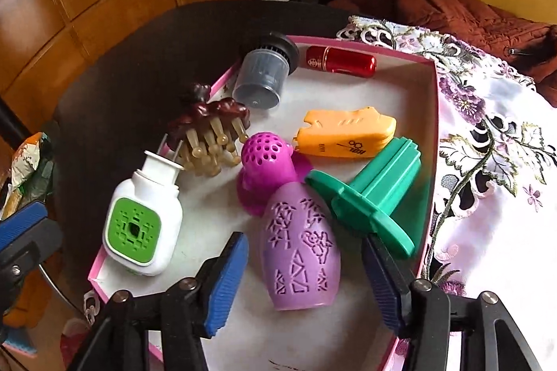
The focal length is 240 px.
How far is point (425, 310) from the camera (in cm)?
6.0
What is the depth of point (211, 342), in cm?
11.4
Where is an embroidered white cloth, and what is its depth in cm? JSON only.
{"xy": [503, 179], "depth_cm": 15.1}
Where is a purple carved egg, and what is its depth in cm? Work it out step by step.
Pixel: (300, 254)
Endpoints: (260, 249), (335, 241)
Size in the image = √((335 - 260)² + (249 - 241)²) = 75 px
True size ≈ 3.9 cm
Depth = focal length × true size / size in the image = 240 × 3.9 / 75 = 12.5 cm
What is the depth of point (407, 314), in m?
0.064
